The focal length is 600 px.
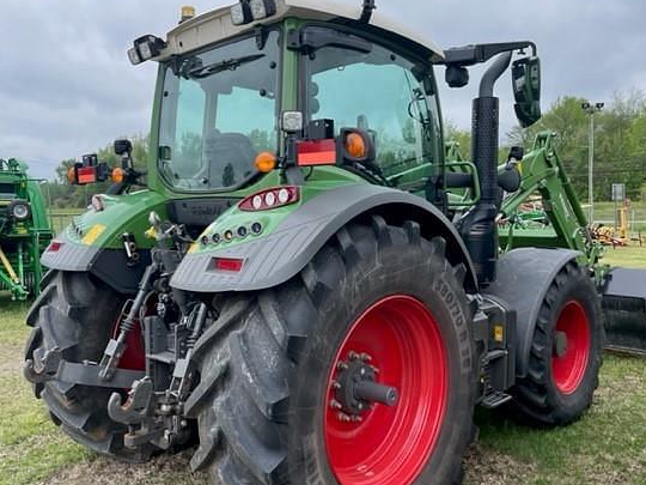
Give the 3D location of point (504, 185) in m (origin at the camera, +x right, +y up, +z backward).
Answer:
(1.21, 0.38, -4.03)

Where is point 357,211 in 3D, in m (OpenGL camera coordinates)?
(0.14, 0.12, -2.38)

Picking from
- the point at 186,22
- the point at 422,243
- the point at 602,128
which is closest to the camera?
the point at 422,243

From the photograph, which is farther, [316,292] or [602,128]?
[602,128]

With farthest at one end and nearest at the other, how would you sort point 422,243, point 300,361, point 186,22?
1. point 186,22
2. point 422,243
3. point 300,361

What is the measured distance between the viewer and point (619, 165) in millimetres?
52345

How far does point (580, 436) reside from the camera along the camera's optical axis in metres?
3.67

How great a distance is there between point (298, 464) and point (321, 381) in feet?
0.98

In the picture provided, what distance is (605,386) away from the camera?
15.3 ft

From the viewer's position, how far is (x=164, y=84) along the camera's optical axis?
352cm

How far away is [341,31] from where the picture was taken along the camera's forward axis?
2.98 m

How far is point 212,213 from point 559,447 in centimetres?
242

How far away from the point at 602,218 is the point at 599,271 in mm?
34273

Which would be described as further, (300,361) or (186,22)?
(186,22)

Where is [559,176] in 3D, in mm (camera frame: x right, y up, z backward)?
(2098, 584, -5357)

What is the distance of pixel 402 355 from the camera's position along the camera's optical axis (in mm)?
2903

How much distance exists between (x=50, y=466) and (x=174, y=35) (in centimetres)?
250

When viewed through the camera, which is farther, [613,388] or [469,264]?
[613,388]

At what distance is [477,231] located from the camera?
3.66 metres

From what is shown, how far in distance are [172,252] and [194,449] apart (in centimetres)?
128

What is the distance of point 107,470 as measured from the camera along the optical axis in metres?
3.21

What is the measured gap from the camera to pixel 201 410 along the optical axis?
2191 millimetres

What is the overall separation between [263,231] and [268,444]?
78cm
